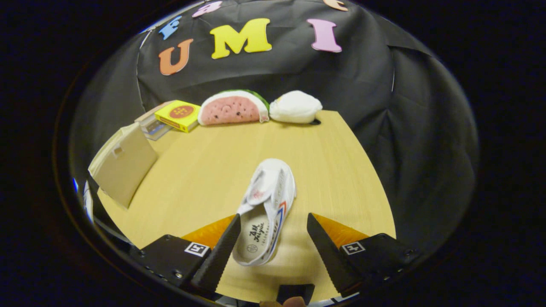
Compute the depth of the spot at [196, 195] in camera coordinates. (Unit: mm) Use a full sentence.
In this image, the depth of the spot at [196, 195] is roughly 243 millimetres.

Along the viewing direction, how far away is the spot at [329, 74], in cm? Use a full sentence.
Along the camera's viewing axis, the spot at [329, 74] is 57.7 centimetres out.

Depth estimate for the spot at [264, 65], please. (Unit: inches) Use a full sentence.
The distance between the lens and the spot at [264, 65] is 22.4 inches.

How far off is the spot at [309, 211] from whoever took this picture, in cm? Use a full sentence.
In this image, the depth of the spot at [309, 211] is roughly 21.7 centimetres.

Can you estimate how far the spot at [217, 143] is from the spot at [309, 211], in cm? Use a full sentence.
The direct distance between the spot at [309, 211] and the spot at [217, 143] works out to 36.4 centimetres.

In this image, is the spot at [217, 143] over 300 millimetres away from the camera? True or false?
True.

